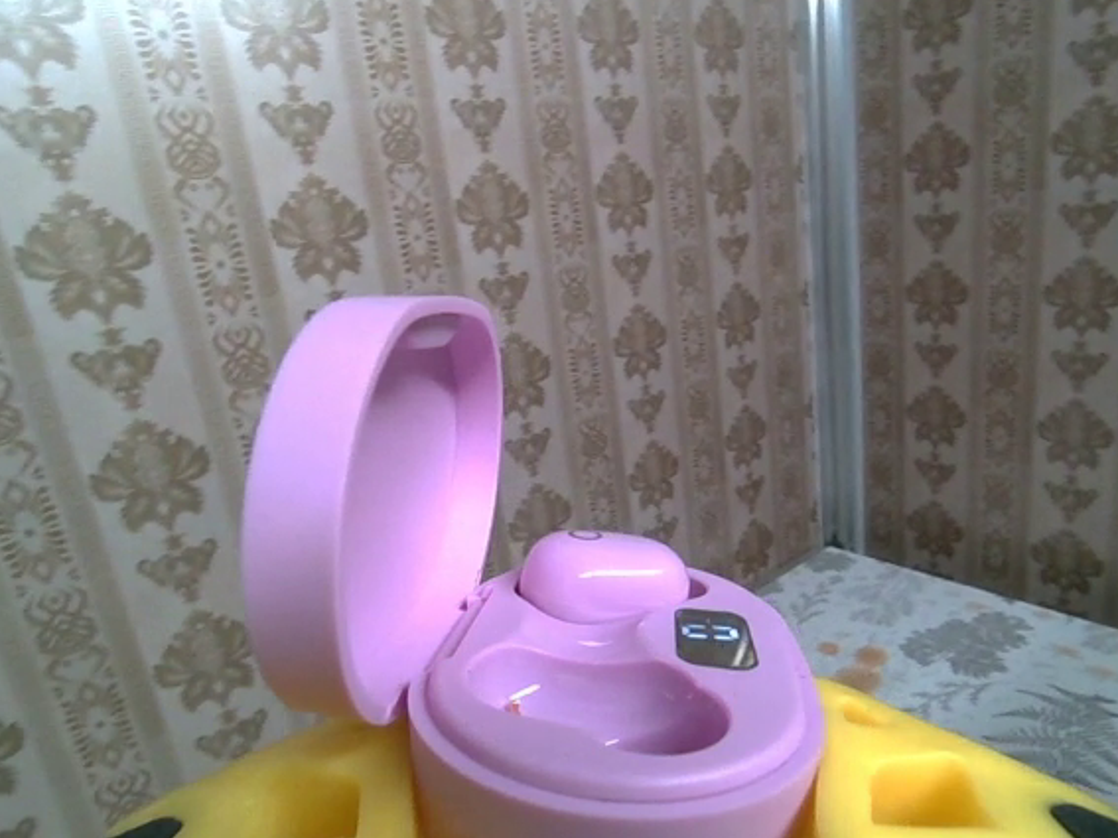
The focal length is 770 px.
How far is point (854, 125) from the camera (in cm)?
82.4
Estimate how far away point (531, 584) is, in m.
0.091
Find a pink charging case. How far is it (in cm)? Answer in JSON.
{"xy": [612, 704], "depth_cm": 7.6}
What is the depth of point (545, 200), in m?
0.641
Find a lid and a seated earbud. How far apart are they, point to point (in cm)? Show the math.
Lid: pixel (375, 464), depth ~ 8.2 cm
Seated earbud: pixel (584, 576), depth ~ 9.0 cm
Gap in the image plane ~ 2.6 cm
Depth gap = 9.0 - 8.2 = 0.8 cm
Straight-line distance = sqrt(gap in the image plane**2 + depth gap**2) = sqrt(2.6**2 + 0.8**2) = 2.7 cm
